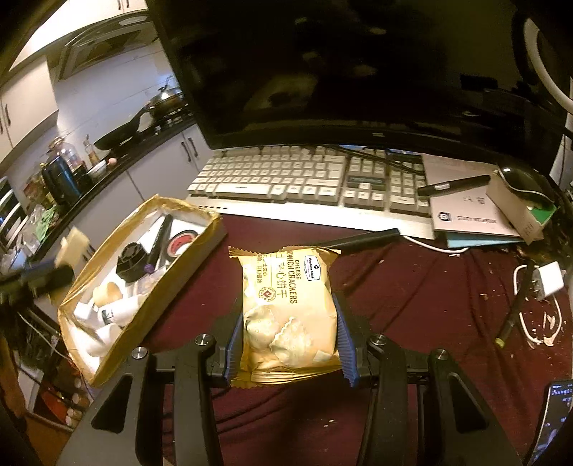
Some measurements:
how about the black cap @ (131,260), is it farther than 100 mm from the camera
Yes
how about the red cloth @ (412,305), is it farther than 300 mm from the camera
No
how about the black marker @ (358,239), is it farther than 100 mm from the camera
Yes
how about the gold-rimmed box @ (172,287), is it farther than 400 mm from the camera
No
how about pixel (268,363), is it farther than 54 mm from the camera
Yes
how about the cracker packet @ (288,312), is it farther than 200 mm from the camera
No
